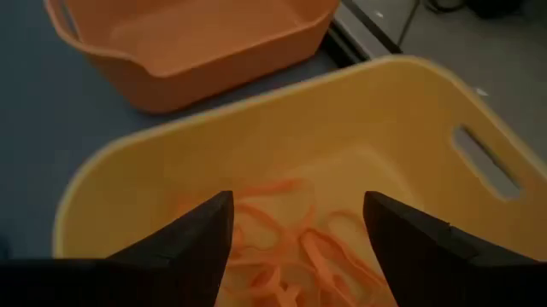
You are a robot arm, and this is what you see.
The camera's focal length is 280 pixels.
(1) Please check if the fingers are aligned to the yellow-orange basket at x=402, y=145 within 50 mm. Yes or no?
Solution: no
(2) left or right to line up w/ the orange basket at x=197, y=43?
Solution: left
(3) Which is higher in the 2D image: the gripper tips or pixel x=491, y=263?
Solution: the gripper tips
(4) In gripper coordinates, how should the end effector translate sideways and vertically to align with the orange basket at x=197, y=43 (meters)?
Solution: left 0.084; up 0.063
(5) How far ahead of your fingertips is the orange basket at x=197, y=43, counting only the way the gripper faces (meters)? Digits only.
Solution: 0.184
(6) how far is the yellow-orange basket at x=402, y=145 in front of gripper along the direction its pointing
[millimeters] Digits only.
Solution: 91
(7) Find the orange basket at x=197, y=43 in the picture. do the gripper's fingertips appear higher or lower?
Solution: lower
